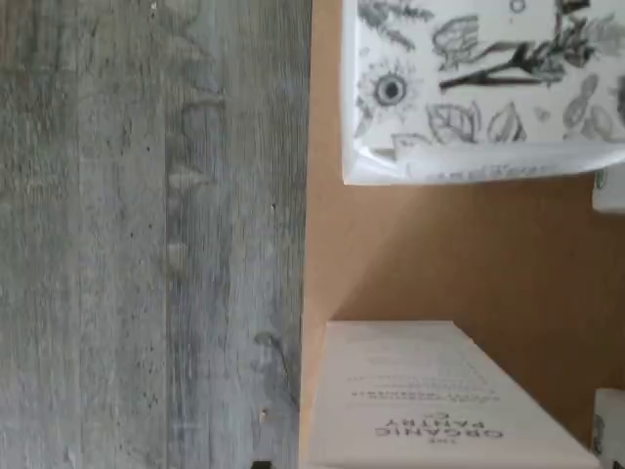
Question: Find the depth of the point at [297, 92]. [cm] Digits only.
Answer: 37.3

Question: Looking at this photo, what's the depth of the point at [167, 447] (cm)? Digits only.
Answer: 38.6

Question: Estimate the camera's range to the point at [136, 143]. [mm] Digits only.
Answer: 374

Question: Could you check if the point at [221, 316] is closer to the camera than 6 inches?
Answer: No

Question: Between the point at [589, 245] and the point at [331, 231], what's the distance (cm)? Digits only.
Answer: 13.0

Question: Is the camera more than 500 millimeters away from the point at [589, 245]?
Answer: No

